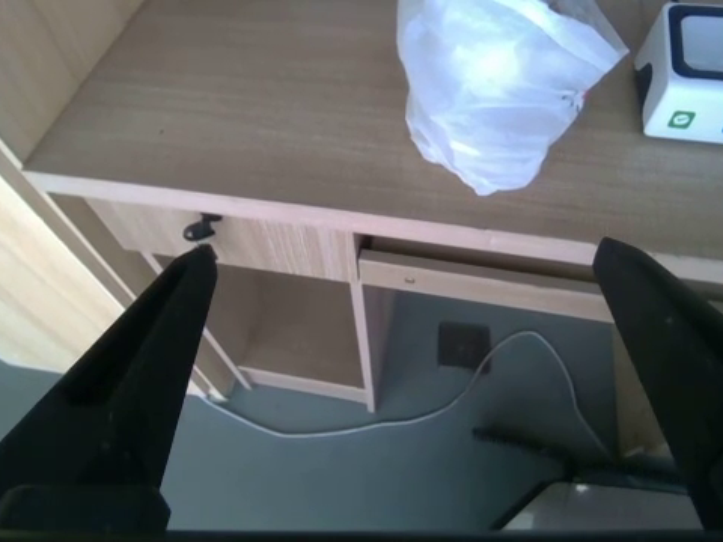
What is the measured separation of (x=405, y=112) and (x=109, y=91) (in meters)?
0.308

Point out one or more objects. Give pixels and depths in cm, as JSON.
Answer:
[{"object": "bag", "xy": [500, 83], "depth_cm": 33.2}]

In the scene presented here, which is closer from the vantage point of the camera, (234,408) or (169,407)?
(169,407)

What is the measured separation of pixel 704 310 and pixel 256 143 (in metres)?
0.415

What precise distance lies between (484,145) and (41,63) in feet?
1.366

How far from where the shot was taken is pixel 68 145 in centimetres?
46.3

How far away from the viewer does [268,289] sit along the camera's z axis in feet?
3.362

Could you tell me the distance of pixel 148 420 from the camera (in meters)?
0.091

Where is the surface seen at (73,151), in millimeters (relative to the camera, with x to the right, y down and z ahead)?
(-272, -113, 460)

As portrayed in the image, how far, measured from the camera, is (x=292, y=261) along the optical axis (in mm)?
521

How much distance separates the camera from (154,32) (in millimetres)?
546

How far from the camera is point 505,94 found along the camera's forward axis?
1.100 feet

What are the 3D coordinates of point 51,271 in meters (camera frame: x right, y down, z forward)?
(-0.380, 0.001, 0.595)

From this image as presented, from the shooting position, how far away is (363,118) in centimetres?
46.8

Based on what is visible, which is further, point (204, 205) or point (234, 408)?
point (234, 408)

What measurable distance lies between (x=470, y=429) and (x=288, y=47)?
2.520 ft

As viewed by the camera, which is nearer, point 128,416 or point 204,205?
point 128,416

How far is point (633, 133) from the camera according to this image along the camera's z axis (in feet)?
1.477
